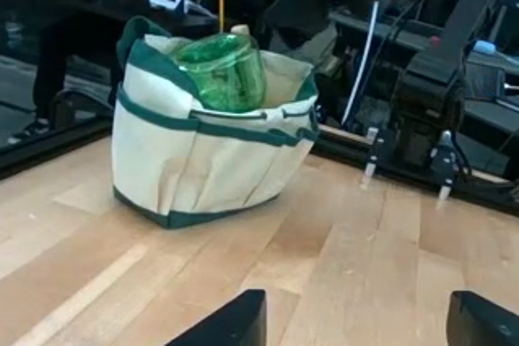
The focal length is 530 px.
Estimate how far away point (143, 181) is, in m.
0.450
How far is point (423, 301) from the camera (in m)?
0.465
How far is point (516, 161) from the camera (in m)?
1.027
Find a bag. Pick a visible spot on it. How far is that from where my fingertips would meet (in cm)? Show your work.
Where the fingertips would meet: at (355, 313), depth ≈ 11.0 cm
Bag: at (207, 161), depth ≈ 44.8 cm
Forward = object depth - fingertip depth = 44.8 - 11.0 = 33.8 cm
Right of the fingertips ≈ -9.5 cm
Down from the fingertips ≈ -7.0 cm
Total distance = √(forward² + right² + down²) = √(33.8² + (-9.5)² + (-7.0)²) = 35.8 cm
